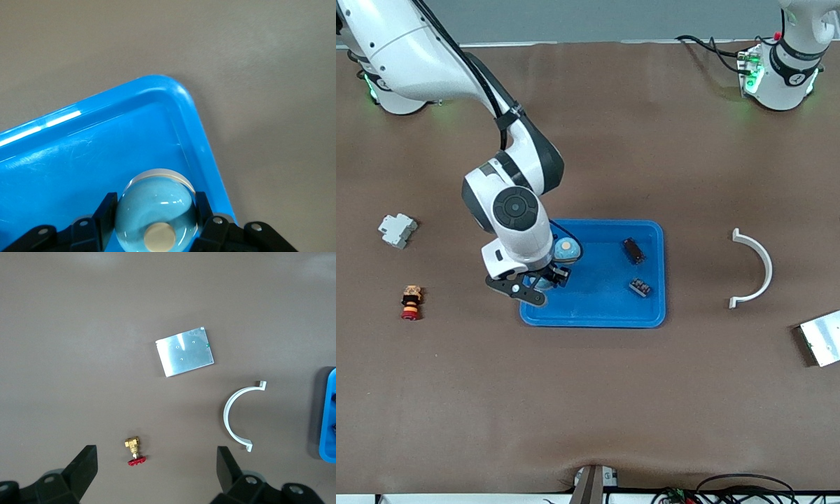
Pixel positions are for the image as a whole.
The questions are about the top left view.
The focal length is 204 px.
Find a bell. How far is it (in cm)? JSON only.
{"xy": [154, 201], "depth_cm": 12.8}
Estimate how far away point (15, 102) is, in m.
0.217
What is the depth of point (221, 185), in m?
0.193
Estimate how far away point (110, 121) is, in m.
0.215
